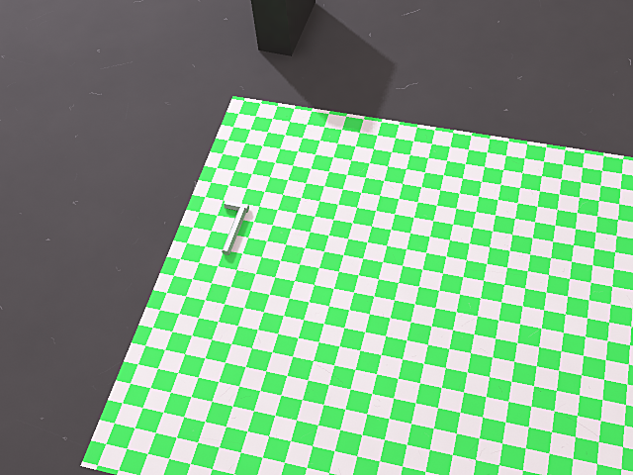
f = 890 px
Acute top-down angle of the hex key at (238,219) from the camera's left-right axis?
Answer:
about 74°
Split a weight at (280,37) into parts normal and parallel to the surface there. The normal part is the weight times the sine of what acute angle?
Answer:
about 0°
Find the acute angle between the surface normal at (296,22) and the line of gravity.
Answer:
about 90°
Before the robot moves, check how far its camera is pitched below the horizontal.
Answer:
about 56°
